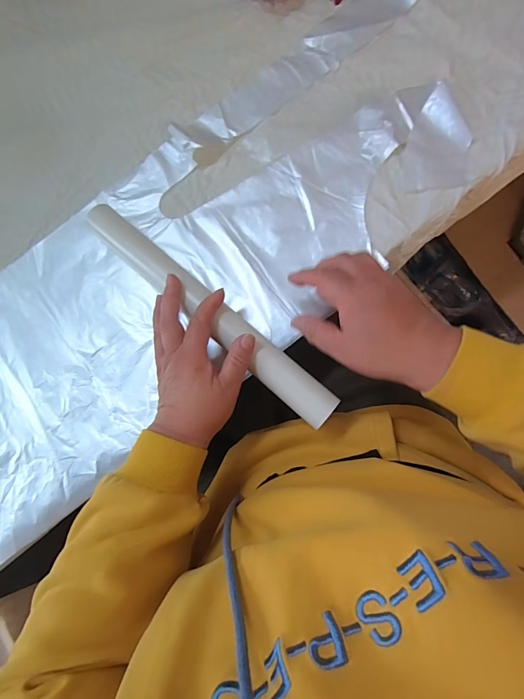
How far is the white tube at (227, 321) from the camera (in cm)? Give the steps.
Endpoints: (89, 213), (330, 416)
Real size ≈ 34.1 cm
Apparent size = √((330 - 89)² + (416 - 213)²) = 315 px
Focal length ≈ 350 px
Distance from the camera = focal length · real size / apparent size = 350 · 34.1 / 315 = 37.9 cm
